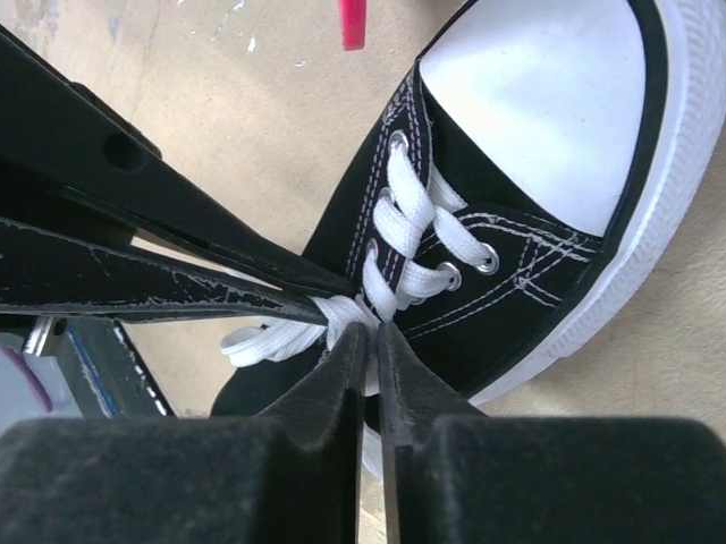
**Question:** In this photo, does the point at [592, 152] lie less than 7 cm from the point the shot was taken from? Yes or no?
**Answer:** No

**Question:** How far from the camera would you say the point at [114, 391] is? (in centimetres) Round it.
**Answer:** 38 cm

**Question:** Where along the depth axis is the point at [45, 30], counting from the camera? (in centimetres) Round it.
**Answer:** 40 cm

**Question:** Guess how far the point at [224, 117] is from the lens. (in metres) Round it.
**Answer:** 0.26 m

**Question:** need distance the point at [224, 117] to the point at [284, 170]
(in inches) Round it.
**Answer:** 2 in

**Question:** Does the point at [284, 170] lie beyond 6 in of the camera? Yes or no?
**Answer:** Yes

